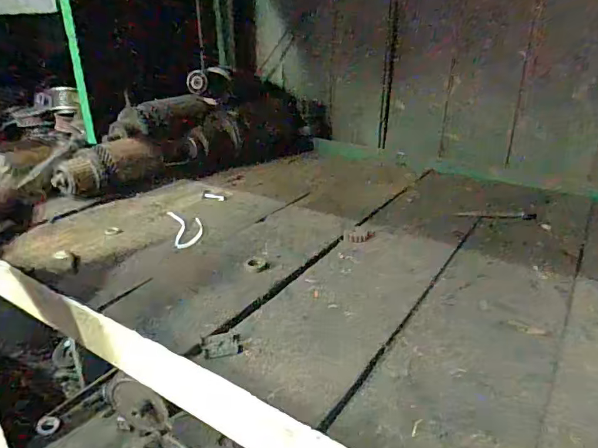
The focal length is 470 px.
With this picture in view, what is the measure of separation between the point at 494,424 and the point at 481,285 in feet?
0.453

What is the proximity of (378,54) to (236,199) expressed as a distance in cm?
32.2

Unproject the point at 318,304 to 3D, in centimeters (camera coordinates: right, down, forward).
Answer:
(1.4, 5.6, 32.9)

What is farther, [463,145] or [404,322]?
[463,145]

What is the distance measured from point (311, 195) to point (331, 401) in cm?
31.3

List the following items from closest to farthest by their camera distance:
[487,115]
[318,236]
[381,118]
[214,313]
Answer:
1. [214,313]
2. [318,236]
3. [487,115]
4. [381,118]

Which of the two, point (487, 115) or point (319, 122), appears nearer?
point (487, 115)

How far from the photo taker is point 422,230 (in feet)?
1.437

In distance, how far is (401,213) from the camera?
0.478 meters

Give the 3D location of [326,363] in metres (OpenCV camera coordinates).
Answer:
(0.016, 0.082, 0.274)

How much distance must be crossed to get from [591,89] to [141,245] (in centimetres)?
52.8

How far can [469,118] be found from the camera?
2.067 ft

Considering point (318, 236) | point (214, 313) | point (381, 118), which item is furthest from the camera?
point (381, 118)

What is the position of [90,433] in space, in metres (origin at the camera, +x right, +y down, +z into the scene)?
(-0.275, 0.277, 0.621)

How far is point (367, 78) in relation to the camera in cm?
69.0

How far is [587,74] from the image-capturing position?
21.45 inches

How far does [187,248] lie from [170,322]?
0.372ft

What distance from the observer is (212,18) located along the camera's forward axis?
0.736m

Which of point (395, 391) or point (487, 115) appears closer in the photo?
point (395, 391)

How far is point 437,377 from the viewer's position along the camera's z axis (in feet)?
0.868

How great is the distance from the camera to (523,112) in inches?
23.27

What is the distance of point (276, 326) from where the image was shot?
308mm

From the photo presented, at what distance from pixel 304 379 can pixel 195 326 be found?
0.277ft
